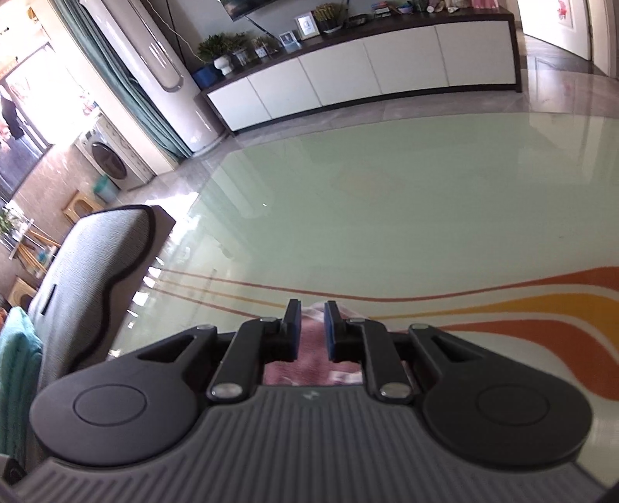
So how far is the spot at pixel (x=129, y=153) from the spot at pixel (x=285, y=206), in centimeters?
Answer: The segment joining the spot at pixel (x=129, y=153) and the spot at pixel (x=285, y=206) has a length of 239.4cm.
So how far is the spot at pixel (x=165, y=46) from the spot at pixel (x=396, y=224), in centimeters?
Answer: The segment joining the spot at pixel (x=165, y=46) and the spot at pixel (x=396, y=224) has a length of 213.5cm.
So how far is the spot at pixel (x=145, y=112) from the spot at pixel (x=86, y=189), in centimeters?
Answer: The segment joining the spot at pixel (x=145, y=112) and the spot at pixel (x=86, y=189) has a length of 155.6cm.
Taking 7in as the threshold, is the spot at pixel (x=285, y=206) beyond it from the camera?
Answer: yes
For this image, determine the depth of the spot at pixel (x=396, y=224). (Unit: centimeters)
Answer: The estimated depth of the spot at pixel (x=396, y=224) from the camera is 30.1cm.
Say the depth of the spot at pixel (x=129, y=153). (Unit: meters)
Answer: In camera coordinates, the spot at pixel (x=129, y=153) has a depth of 2.088m.
